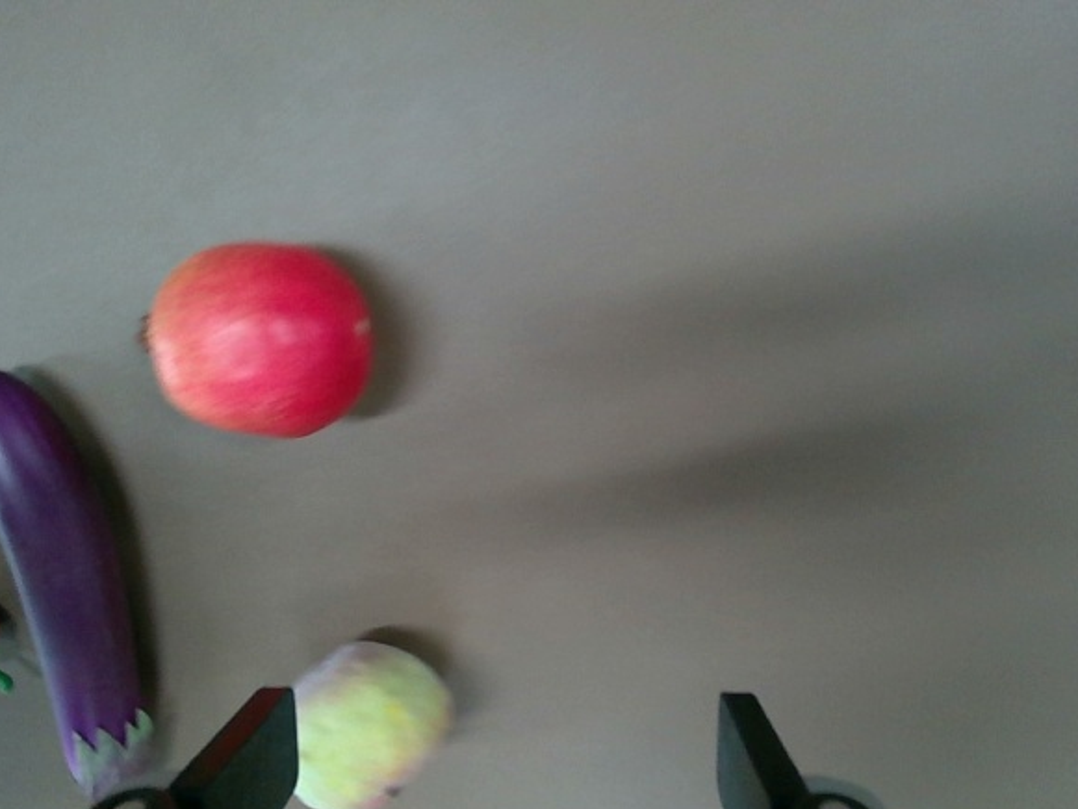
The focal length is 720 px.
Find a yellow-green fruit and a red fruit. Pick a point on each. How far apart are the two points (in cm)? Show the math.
Yellow-green fruit: pixel (373, 706), depth: about 31.0 cm
Red fruit: pixel (256, 329), depth: about 24.8 cm
Gap across the image: about 15.5 cm
Depth gap = 31.0 - 24.8 = 6.2 cm
Straight-line distance = sqrt(gap across the image^2 + depth gap^2) = sqrt(15.5^2 + 6.2^2) = 16.7 cm
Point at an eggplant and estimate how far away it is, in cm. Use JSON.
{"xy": [39, 490], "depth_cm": 31.1}
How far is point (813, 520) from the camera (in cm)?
32.8
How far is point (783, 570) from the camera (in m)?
0.337
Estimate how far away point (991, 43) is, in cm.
26.6
